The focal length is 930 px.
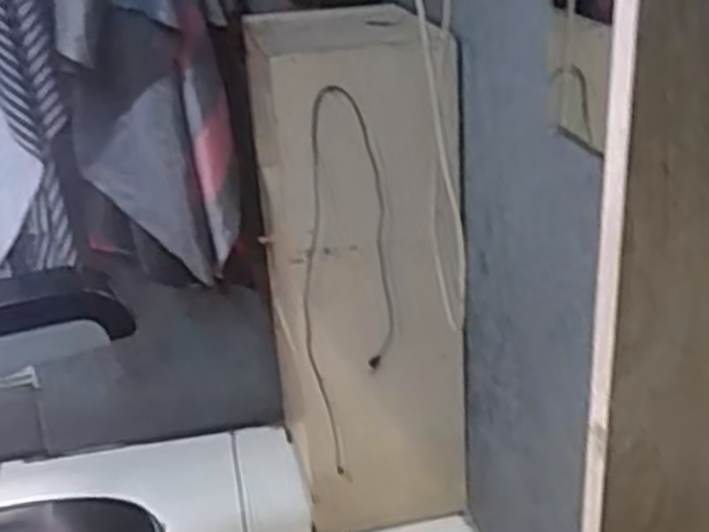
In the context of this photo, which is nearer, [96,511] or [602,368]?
[602,368]

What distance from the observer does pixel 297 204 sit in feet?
5.478

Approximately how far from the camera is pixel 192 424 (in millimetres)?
2059

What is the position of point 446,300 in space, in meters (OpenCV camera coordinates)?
(0.160, 0.059, 1.602)

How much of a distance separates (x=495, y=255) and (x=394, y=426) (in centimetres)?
39.9

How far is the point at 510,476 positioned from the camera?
1.519m

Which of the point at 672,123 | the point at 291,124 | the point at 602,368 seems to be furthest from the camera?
the point at 291,124

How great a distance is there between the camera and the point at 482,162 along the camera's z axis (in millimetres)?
1475

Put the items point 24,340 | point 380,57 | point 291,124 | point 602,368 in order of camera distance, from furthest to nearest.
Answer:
point 291,124
point 380,57
point 24,340
point 602,368

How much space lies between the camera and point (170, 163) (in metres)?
1.675

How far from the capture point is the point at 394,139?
1.495 metres

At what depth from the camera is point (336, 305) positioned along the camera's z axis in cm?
159.8

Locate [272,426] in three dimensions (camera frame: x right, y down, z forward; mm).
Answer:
(-186, 365, 2110)

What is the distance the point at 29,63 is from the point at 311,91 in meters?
0.452

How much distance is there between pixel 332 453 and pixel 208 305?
40.0 centimetres

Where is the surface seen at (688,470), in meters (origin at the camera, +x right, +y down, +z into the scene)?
(0.113, 0.069, 0.308)

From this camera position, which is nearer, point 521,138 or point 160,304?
point 521,138

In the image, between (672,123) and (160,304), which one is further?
(160,304)

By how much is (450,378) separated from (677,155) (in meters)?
1.412

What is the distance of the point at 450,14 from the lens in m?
1.395

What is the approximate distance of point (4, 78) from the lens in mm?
1519

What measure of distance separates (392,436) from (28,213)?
0.752m

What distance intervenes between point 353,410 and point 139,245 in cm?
48.5
